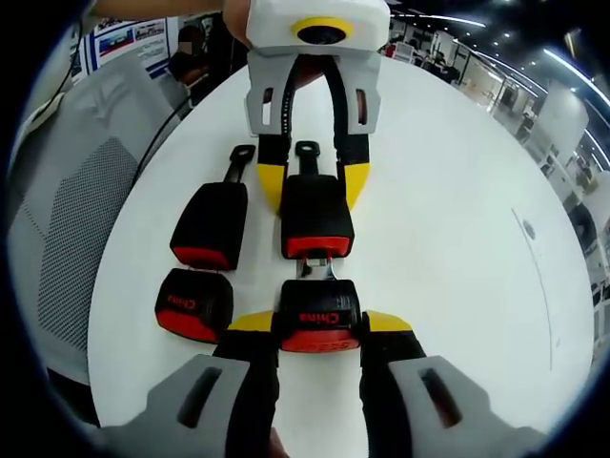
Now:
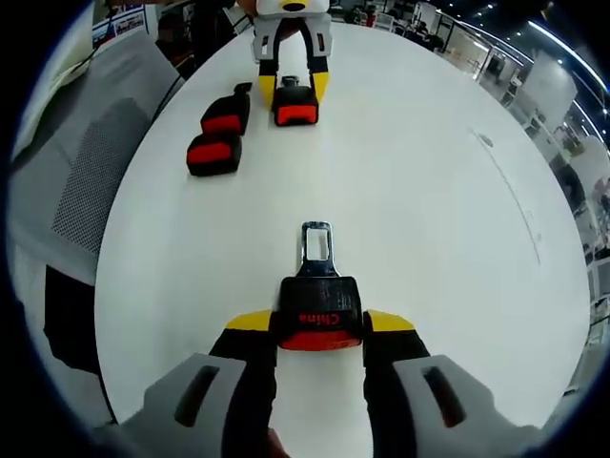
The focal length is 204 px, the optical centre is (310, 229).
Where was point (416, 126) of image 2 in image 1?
[468, 228]
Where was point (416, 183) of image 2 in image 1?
[461, 341]
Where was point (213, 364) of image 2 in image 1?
on the gripper
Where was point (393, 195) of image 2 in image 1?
hidden
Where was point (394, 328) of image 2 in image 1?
on the gripper
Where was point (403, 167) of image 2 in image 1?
[453, 318]
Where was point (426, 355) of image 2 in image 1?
on the gripper
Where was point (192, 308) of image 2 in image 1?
out of view
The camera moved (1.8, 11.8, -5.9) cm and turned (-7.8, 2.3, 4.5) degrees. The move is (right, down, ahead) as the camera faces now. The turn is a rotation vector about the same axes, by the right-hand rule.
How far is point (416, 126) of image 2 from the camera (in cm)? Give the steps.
In image 1: (468, 228)
Lens distortion: too large to triangulate
Depth ≈ 25.6 cm
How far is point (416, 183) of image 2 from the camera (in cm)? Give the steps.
In image 1: (461, 341)
Lens distortion: too large to triangulate
Depth ≈ 19.5 cm
